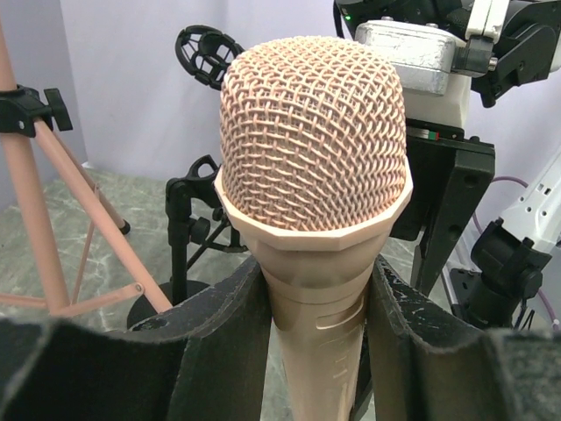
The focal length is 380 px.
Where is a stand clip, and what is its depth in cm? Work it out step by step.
Pixel: (4, 111)
Endpoints: (20, 85), (20, 133)
Size in pixels = 133 - 85 = 48 px
Real size ≈ 3.6 cm
Distance from the camera = focal length * real size / size in pixels = 380 * 3.6 / 48 = 28.5 cm
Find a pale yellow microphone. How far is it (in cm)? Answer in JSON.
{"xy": [315, 179], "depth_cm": 8.0}
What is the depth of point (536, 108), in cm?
69.4
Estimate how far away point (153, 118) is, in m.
0.726
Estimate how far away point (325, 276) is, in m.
0.099
